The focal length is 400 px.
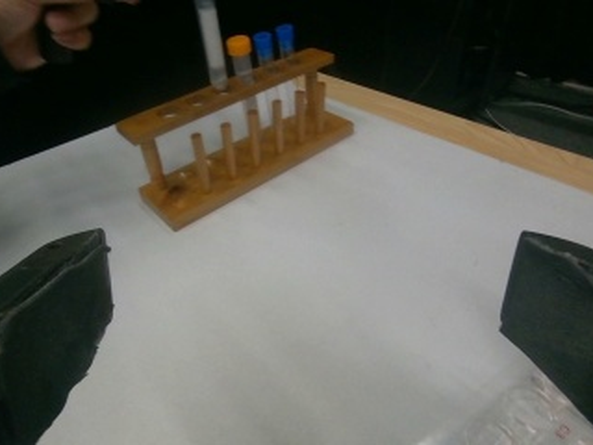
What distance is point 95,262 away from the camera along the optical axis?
7.8 centimetres

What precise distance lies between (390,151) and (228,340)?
0.275 m

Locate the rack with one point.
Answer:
(243, 139)

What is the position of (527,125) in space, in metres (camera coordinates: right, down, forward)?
(0.937, -0.397, 1.713)

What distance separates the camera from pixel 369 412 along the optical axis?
23.3cm

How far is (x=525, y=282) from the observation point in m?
0.084

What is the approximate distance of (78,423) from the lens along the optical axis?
0.745 ft

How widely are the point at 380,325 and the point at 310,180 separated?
177 mm

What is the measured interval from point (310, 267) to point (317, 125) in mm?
185

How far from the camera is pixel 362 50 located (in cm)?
157.5

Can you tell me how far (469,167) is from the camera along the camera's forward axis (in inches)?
16.27

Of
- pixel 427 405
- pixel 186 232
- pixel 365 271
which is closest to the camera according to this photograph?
pixel 427 405

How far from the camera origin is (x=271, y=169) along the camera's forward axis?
40.4 centimetres

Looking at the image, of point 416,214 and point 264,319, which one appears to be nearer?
point 264,319

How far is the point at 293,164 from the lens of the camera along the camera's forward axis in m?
0.422

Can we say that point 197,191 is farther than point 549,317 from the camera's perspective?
Yes

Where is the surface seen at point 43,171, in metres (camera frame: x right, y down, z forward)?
(-0.290, -0.059, 0.438)

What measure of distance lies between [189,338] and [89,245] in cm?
21.0
